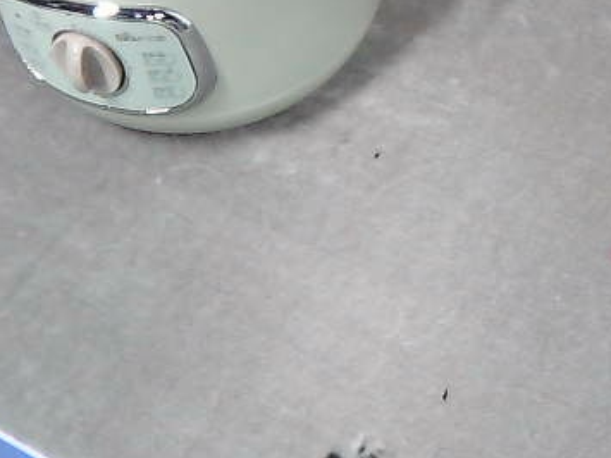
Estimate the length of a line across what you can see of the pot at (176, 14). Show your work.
Actual size ≈ 21.2 cm
Opposite edges: (2, 22), (372, 22)
Apparent size = 372 − 2 = 370 px
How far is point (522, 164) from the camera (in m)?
0.48
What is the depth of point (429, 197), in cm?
47.0
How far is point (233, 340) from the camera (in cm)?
43.7
